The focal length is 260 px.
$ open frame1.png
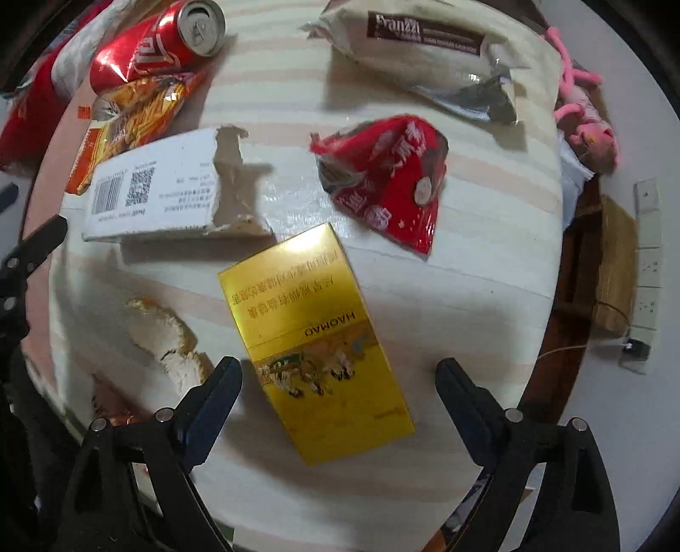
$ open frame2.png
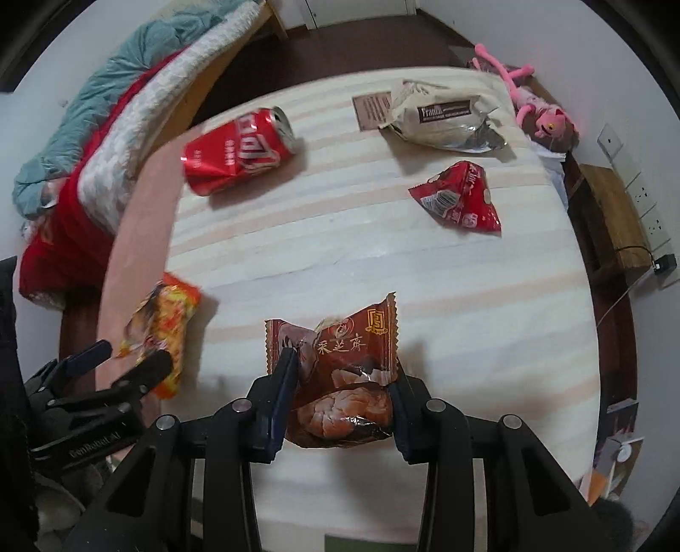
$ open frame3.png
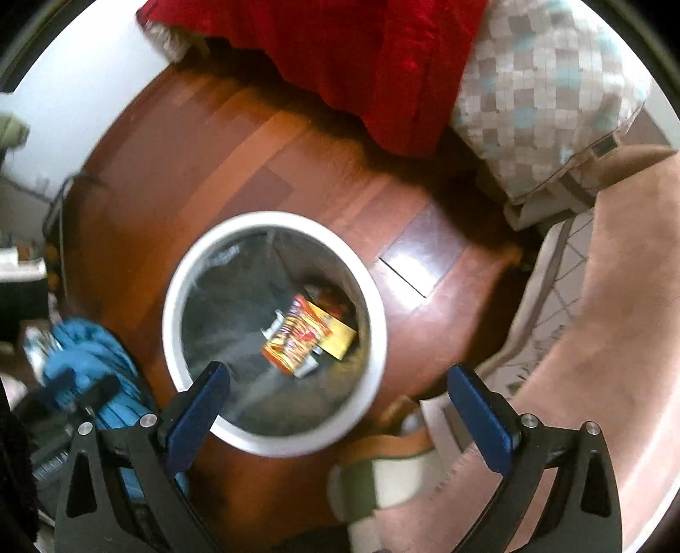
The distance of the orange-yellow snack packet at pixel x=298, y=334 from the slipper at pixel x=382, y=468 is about 9.6 inches.
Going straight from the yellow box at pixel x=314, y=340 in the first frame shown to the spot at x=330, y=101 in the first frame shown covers 4.6 inches.
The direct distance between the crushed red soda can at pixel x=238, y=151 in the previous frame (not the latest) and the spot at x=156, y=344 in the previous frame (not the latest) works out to 7.3 inches.
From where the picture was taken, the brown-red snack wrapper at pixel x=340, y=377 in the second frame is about 3.8 inches away.
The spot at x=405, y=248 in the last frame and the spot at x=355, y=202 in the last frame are 5.5 inches apart.
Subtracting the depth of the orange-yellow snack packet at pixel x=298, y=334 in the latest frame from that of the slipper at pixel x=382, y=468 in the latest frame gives -7.3 inches.
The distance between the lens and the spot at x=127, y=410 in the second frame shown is 3.6 inches.
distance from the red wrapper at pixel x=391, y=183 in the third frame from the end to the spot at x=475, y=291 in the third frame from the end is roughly 2.4 inches
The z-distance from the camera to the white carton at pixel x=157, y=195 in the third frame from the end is 3.3 inches.
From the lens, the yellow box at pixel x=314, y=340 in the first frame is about 4.0 inches away.
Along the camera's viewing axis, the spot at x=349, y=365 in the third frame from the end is 4.0 inches out.
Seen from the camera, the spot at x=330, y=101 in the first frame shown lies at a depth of 4.4 inches.
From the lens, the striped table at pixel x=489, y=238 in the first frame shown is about 4.2 inches away.
